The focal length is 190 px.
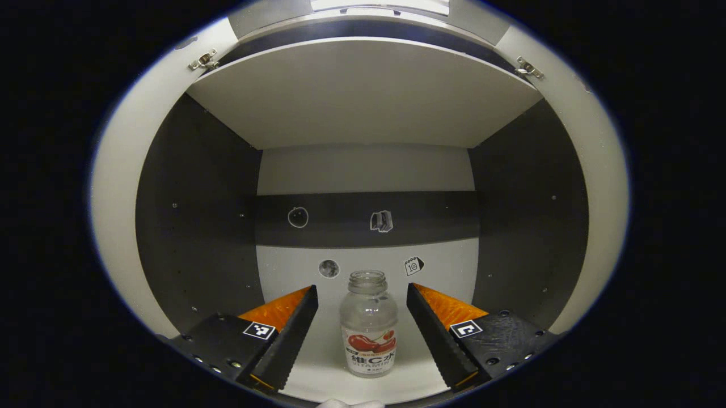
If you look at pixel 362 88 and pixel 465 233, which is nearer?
pixel 362 88

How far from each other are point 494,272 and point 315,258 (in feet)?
1.127

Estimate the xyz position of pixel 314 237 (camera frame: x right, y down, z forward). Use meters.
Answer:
(-0.094, 0.061, 0.319)

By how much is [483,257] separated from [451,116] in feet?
1.020

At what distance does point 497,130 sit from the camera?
0.792ft

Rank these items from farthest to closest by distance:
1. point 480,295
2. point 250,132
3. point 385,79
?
point 480,295
point 250,132
point 385,79

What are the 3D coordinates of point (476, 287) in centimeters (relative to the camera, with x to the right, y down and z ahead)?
(24.5, 20.3, 31.7)

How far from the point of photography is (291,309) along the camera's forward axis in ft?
0.337

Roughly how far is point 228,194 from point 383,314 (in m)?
0.279

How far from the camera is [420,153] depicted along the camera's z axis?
1.153 ft

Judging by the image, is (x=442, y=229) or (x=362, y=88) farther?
(x=442, y=229)

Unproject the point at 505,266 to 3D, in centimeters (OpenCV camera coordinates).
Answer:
(24.4, 11.9, 23.8)

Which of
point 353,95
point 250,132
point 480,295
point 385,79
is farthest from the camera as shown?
point 480,295

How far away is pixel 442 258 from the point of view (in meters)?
0.336

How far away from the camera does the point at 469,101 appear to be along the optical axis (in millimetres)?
185

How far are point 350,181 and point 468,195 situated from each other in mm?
250

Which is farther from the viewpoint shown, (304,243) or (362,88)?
(304,243)

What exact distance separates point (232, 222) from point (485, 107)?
1.448 feet

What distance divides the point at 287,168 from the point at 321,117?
0.141 meters

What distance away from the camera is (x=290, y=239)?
1.030ft

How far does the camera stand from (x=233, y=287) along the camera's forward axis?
0.208 meters

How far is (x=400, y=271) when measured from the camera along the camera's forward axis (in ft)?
1.074

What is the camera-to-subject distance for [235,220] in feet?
0.805
